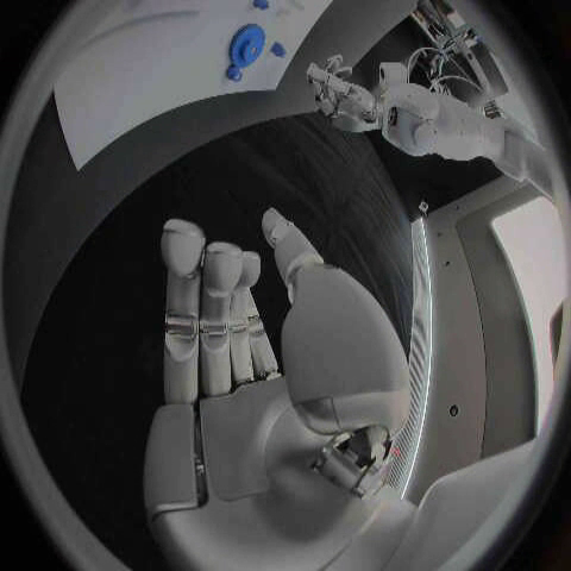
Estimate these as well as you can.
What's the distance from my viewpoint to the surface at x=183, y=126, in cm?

18.7 centimetres

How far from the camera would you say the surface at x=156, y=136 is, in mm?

156 millimetres

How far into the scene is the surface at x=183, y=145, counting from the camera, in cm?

22.1 centimetres

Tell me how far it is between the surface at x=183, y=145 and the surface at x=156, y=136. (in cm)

7.2 centimetres

